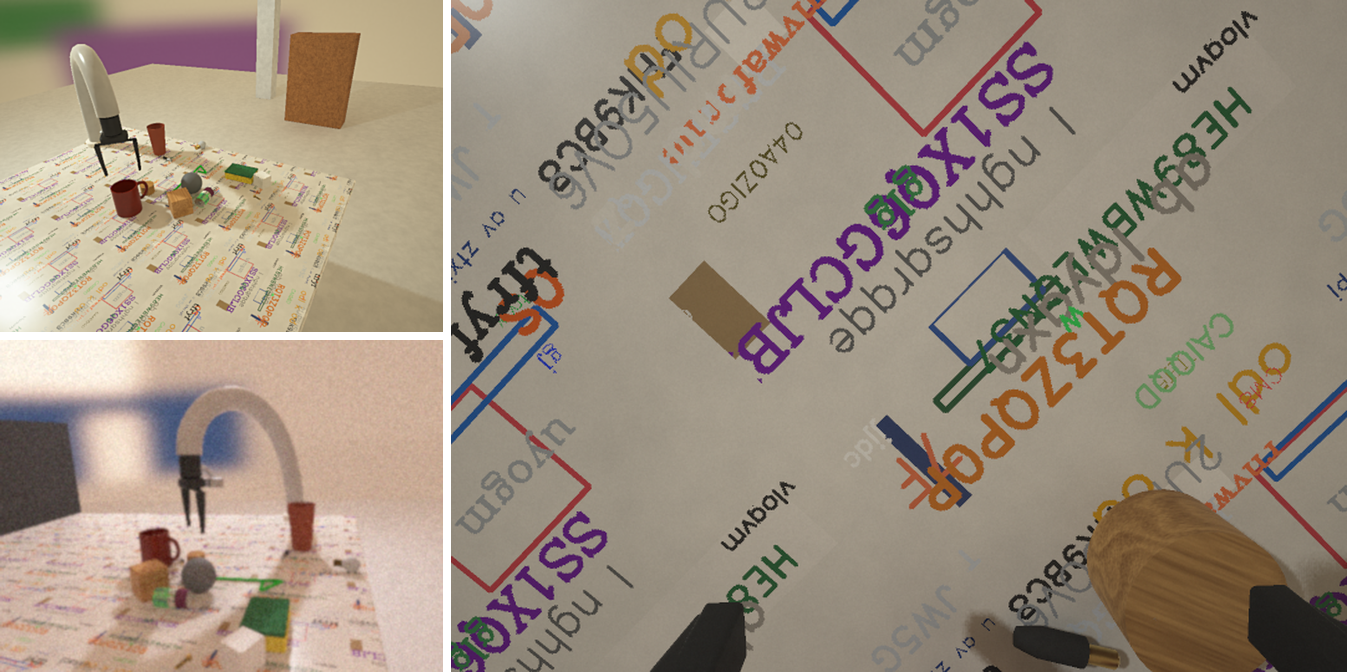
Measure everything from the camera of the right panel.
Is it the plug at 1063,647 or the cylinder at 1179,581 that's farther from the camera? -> the plug
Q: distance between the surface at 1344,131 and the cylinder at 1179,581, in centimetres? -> 13 cm
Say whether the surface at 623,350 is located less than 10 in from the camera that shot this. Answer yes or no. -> yes
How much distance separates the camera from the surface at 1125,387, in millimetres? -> 168 mm
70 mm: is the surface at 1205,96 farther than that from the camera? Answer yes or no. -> yes
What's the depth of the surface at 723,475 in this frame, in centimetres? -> 17 cm
